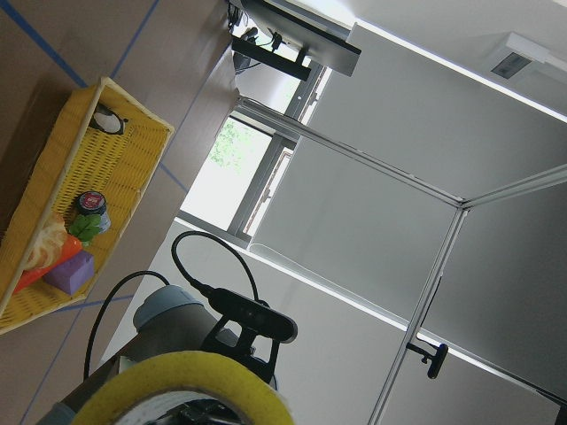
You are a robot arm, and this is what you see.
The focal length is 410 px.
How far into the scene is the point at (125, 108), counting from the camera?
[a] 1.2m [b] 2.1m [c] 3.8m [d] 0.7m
d
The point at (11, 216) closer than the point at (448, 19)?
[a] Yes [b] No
a
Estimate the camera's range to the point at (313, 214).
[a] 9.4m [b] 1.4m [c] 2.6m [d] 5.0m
c
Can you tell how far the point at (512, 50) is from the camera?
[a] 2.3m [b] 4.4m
a
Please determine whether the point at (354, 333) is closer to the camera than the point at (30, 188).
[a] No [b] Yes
a
